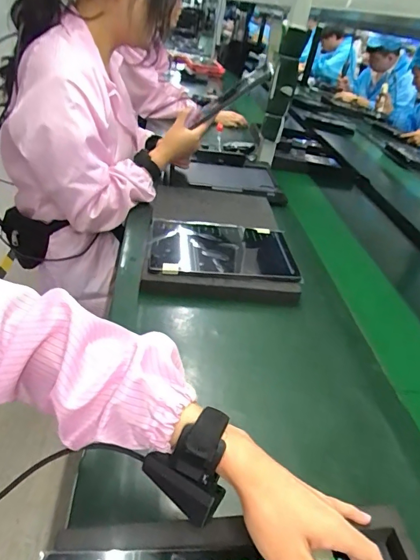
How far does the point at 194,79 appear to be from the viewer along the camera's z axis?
219.2 centimetres

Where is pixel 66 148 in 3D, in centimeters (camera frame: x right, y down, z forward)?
(-26.2, -23.9, 74.9)

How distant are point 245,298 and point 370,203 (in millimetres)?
762

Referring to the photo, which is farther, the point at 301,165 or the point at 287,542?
the point at 301,165

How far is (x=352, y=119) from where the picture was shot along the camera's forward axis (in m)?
2.110

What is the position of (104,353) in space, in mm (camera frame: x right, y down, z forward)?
(-86, 60, 330)

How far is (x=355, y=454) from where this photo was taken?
1.433ft

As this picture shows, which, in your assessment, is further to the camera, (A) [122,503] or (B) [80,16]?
(B) [80,16]

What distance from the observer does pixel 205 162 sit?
43.73 inches

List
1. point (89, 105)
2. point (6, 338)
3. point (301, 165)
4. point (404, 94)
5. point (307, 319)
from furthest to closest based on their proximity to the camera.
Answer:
1. point (404, 94)
2. point (301, 165)
3. point (89, 105)
4. point (307, 319)
5. point (6, 338)

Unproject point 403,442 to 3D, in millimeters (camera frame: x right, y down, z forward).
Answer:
(227, 191, 454)

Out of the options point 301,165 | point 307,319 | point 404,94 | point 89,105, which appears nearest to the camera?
point 307,319

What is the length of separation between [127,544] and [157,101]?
140.8 cm

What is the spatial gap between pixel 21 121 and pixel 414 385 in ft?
2.596

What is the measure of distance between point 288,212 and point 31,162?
0.568 meters

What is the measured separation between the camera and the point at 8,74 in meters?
0.864

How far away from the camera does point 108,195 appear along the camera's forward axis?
82.8 cm

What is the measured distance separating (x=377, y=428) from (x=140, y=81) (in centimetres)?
136.0

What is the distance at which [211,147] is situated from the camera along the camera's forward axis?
1145 millimetres

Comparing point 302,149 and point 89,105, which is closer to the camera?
point 89,105

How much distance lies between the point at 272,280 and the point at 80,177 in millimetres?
413

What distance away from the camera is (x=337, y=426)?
1.544ft

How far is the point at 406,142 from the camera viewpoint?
195.8 cm
